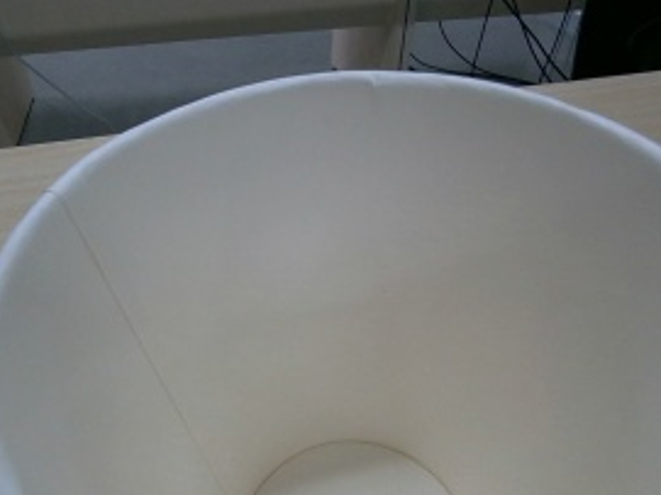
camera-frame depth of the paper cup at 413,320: 6.0 in
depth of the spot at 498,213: 4.7 in
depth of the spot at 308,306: 5.9 in
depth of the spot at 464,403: 6.0 in
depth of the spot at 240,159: 4.6 in
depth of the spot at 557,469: 4.5 in
